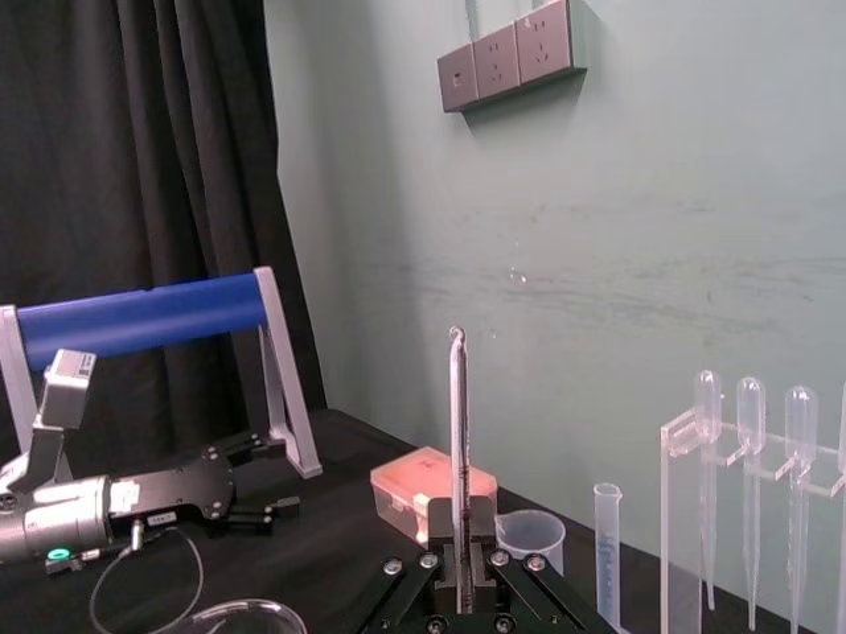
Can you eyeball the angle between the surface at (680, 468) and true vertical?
4 degrees.
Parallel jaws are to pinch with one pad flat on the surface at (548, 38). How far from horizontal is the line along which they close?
4 degrees.
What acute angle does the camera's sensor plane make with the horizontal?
79 degrees.
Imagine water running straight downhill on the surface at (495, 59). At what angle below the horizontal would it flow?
87 degrees.
